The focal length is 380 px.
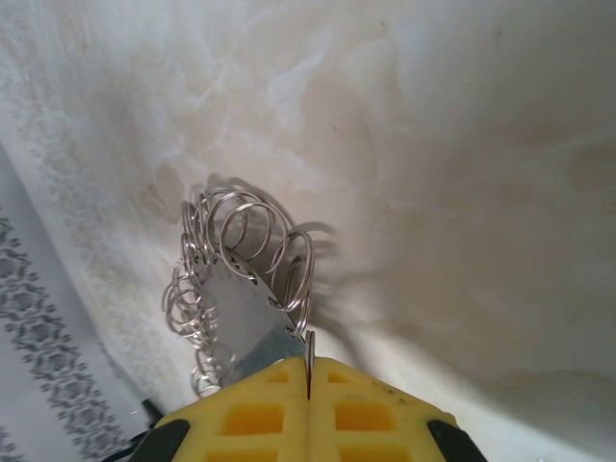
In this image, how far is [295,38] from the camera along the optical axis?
0.081 m

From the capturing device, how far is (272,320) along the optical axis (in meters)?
0.131

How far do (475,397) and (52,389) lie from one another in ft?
2.441

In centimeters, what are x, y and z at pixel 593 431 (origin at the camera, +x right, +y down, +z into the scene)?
(5.2, 3.6, 6.9)

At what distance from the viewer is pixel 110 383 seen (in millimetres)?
683

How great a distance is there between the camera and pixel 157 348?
1.058ft

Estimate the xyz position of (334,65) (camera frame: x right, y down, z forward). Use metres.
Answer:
(0.005, -0.034, 0.077)

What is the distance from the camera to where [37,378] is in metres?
0.609

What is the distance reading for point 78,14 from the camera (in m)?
0.158

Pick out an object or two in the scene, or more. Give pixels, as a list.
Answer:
- keyring [242,319]

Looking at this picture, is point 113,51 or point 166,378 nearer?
point 113,51

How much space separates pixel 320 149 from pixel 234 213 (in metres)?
0.047

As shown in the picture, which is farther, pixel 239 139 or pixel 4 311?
pixel 4 311

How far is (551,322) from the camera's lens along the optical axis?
6.6 centimetres

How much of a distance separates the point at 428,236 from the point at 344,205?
0.022 metres

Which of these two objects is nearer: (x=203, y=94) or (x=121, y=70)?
(x=203, y=94)

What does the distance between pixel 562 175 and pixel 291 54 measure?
59 mm

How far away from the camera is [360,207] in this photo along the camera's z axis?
0.088 metres
